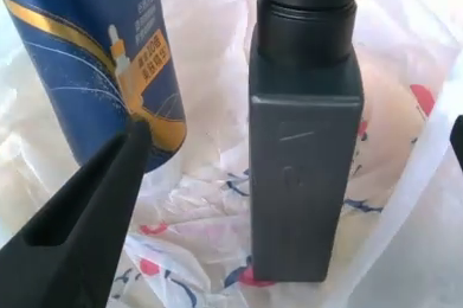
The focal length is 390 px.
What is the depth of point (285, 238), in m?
0.158
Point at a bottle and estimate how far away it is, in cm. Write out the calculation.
Location: (304, 74)
Endpoints: (250, 105), (362, 108)
Span in the image = √((362 − 250)² + (108 − 105)²) = 112 px
Real span ≈ 3.3 cm
Distance from the camera = focal length × real span / span in the image = 390 × 3.3 / 112 = 11.5 cm
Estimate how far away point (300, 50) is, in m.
0.119
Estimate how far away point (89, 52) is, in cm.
13.4
